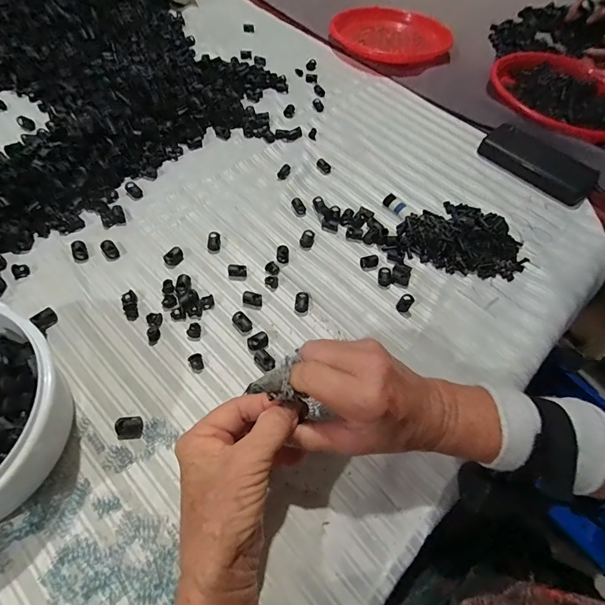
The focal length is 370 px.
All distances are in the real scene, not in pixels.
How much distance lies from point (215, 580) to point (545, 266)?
441 mm

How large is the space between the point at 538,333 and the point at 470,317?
0.218 ft

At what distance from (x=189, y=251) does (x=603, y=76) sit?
672 millimetres

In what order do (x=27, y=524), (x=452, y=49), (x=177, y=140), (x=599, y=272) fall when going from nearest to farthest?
(x=27, y=524)
(x=599, y=272)
(x=177, y=140)
(x=452, y=49)

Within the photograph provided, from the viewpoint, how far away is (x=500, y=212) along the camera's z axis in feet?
1.562

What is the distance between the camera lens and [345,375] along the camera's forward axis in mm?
236

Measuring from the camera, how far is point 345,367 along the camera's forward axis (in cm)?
24.2

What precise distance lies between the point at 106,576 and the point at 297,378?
19.3 cm

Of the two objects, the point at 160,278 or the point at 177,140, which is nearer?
the point at 160,278

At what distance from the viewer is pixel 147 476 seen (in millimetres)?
294

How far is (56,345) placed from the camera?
341mm

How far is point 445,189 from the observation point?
501 mm

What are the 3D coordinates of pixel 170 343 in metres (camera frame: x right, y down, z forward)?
(-0.125, 0.039, 0.354)

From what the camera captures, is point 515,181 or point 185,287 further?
point 515,181

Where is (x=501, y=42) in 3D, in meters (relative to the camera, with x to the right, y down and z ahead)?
(0.368, -0.482, 0.691)

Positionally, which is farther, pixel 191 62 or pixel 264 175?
pixel 191 62

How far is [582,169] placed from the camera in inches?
19.56

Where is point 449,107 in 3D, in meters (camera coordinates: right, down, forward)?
(0.234, -0.312, 0.598)

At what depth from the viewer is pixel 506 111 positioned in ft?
1.854

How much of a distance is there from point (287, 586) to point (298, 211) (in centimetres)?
36.4

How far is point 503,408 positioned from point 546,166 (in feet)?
1.339

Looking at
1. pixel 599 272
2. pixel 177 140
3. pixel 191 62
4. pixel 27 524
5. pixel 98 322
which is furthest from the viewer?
pixel 191 62

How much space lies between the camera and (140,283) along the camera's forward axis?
15.06 inches
